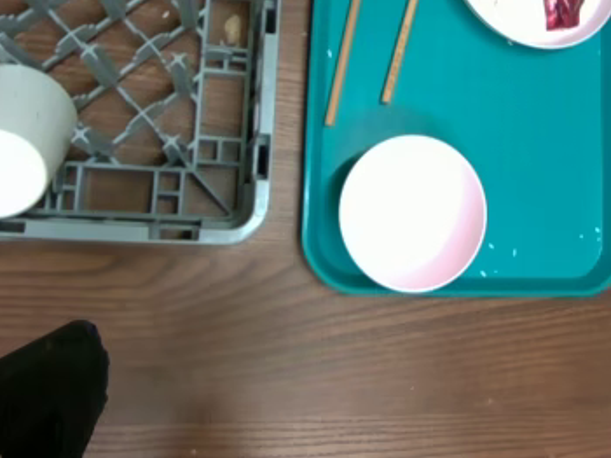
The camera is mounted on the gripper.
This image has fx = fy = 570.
If the left half of the photo were blacked out, could you still see the pink bowl at <414, 194>?

Yes

To set a sponge in the same half of the image as the pink bowl at <414, 194>, should the robot put it in the right or left half?

Right

If this photo were flipped left-to-right, on which side would the cup appear, left or right?

Right

When listing objects in order starting from the image's left edge, does the cup come before or after the gripper?

Before

